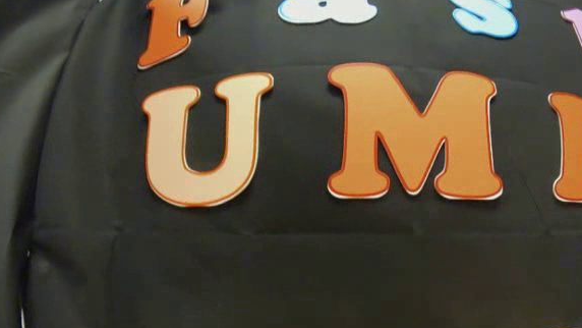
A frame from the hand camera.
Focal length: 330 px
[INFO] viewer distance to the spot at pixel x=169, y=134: 71.0cm
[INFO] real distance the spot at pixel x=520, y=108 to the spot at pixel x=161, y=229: 90.6cm
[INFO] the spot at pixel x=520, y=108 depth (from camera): 65.2cm
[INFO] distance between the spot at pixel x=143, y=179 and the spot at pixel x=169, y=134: 12.7cm
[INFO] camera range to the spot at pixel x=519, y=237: 60.3cm
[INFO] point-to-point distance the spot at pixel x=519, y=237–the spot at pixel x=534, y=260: 8.5cm
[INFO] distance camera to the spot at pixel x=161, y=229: 67.3cm
